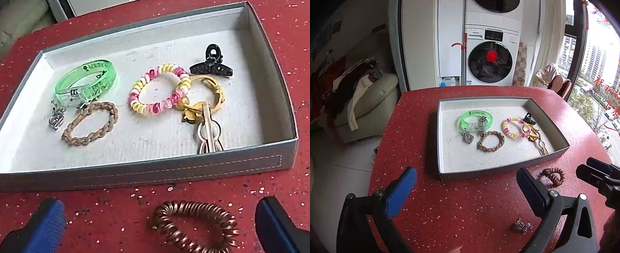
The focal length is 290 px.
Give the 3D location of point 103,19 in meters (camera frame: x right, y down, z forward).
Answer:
(-0.089, -0.184, 0.480)

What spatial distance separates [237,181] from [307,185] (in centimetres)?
5.4

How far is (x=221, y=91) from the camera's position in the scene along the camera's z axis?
0.859ft

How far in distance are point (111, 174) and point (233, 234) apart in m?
0.101

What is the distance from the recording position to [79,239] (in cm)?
21.8

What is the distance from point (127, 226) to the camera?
21.4cm

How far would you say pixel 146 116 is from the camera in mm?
281

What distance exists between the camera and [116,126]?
284 millimetres

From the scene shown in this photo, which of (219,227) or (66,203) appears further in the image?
(66,203)

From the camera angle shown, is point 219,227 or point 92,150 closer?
point 219,227

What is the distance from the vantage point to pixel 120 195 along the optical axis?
23.5 cm

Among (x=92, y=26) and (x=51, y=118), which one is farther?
(x=92, y=26)

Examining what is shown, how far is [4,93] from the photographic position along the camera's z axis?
42.4 centimetres

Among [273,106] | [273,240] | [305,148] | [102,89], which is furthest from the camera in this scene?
[102,89]

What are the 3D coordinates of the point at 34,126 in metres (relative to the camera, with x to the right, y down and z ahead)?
(-0.142, 0.001, 0.327)

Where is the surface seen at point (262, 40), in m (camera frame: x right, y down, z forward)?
(0.108, -0.086, 0.272)

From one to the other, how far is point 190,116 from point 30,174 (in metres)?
0.148

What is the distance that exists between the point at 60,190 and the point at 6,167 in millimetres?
90

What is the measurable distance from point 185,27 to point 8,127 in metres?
0.243

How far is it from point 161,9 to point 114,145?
0.882 ft

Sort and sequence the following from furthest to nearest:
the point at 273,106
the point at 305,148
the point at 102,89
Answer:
the point at 102,89
the point at 273,106
the point at 305,148

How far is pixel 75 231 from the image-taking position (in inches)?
8.80

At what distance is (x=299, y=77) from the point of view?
26.0 cm
